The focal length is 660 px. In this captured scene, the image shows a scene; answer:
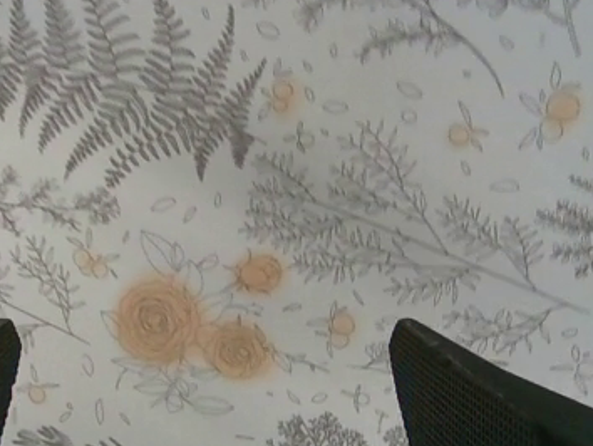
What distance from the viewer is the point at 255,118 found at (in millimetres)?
301

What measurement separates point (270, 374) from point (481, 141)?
0.463ft

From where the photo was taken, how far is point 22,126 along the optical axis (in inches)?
12.15

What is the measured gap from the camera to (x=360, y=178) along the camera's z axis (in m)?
0.300

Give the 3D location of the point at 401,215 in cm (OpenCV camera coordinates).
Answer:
(4.5, -0.3, 30.1)

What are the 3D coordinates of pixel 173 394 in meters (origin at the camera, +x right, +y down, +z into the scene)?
(-0.061, 0.085, 0.317)

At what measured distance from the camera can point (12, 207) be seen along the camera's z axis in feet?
1.027

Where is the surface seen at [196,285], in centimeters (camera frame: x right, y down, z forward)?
(-4.8, 3.0, 31.1)

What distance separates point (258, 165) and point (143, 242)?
67 millimetres

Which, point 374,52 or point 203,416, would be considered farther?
point 203,416

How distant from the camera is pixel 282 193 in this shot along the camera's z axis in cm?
30.3

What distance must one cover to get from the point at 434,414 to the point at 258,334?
0.192m

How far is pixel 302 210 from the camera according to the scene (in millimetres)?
304

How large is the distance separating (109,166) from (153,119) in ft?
0.101

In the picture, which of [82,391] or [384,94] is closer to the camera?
[384,94]

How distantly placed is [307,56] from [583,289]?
0.512ft

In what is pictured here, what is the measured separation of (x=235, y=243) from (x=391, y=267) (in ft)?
0.235

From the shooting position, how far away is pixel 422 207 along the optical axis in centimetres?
30.0

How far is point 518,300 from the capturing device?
0.988 feet

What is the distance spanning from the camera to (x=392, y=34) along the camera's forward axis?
294 millimetres
